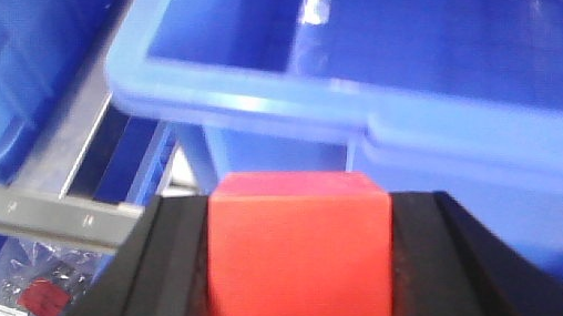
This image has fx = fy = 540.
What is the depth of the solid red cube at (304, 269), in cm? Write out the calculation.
Real size ≈ 3.2 cm
Opposite edges: (210, 269), (390, 269)
Size in pixels = 390 − 210 = 180 px
Distance = focal length × real size ÷ size in pixels = 540 × 3.2 ÷ 180 = 9.6 cm
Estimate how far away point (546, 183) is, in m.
0.21
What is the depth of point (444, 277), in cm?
8.5
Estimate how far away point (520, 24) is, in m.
0.47
